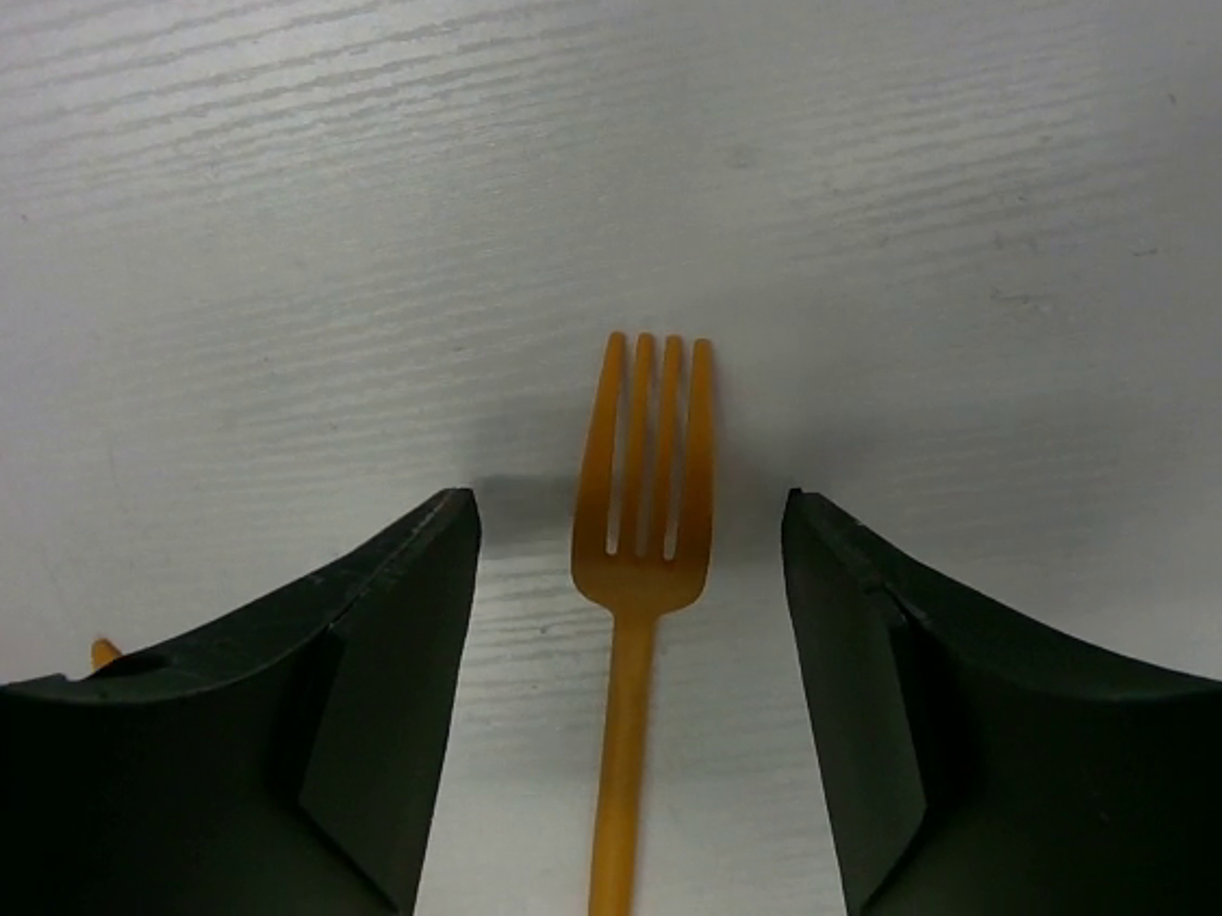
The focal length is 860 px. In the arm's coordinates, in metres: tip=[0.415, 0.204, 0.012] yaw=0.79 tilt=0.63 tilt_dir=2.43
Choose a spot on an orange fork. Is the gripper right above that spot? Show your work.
Orange fork: pixel (641, 548)
Spot straight below the gripper: (626, 511)
Error right in the picture ≈ 0.003 m
Error up in the picture ≈ -0.004 m
Picture right, in the arm's axes = (cos(yaw), sin(yaw)) = (cos(0.79), sin(0.79)) = (0.704, 0.710)
Picture up, in the arm's axes = (-sin(yaw), cos(yaw)) = (-0.710, 0.704)
Move = error right × picture right + error up × picture up = 0.003 × (0.704, 0.710) + (-0.004) × (-0.710, 0.704) = (0.005, -0.001) m
Target = tip + move = (0.415, 0.204) + (0.005, -0.001) = (0.420, 0.203) m
Length of the move = √(0.005² + (-0.001)²) = 0.005 m
Lined up (within 0.02 m)? 0.005 < 0.02, so yes
